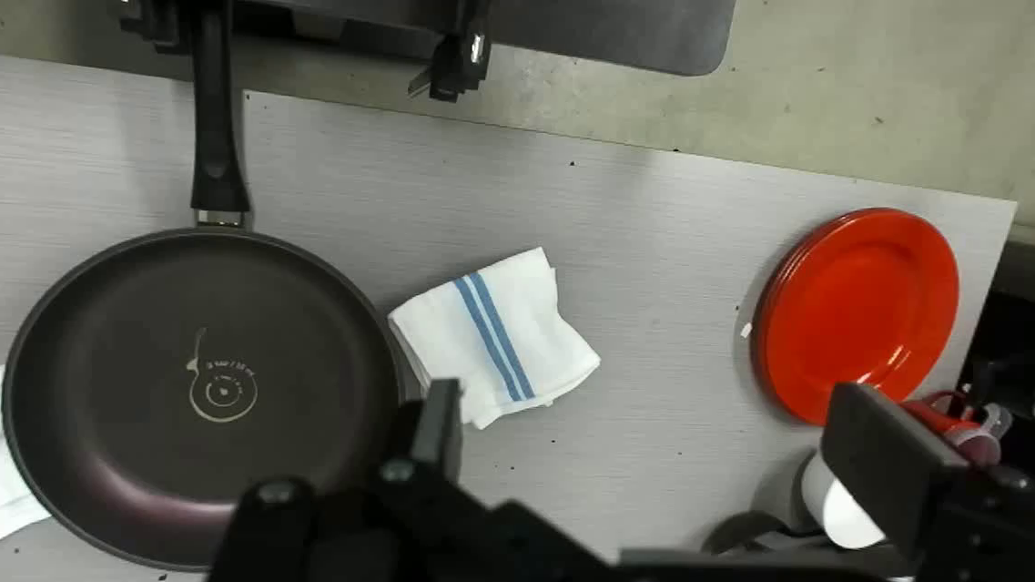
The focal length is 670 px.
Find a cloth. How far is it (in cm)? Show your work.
Pixel: (483, 333)
Endpoints: (421, 382), (558, 312)
Span in pixels = sqrt((558 - 421)^2 + (382 - 312)^2) = 154 px
Physical span ≈ 15.4 cm
Distance from the camera = focal length * physical span / span in pixels = 670 * 15.4 / 154 = 67.0 cm
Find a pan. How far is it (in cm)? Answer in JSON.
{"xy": [205, 379], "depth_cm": 60.6}
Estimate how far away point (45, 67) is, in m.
0.508
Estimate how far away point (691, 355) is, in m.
0.732
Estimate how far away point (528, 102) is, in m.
1.409
